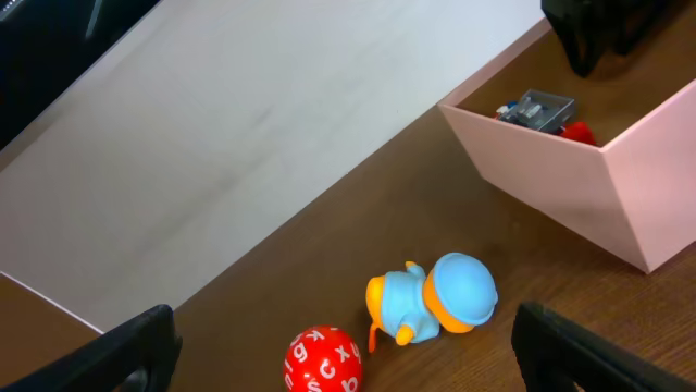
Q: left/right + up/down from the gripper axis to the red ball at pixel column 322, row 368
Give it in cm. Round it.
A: You'd move 2cm left and 16cm down.
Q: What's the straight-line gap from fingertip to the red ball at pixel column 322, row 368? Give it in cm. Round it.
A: About 19cm straight-line.
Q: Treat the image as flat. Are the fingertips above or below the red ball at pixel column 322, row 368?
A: In the image, the fingertips are above the red ball at pixel column 322, row 368.
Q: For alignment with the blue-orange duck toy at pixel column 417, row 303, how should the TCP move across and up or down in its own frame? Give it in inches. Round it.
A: Move the gripper 2in right and 5in down.
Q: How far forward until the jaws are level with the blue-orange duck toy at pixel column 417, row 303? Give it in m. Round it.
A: That'd be 0.14m.
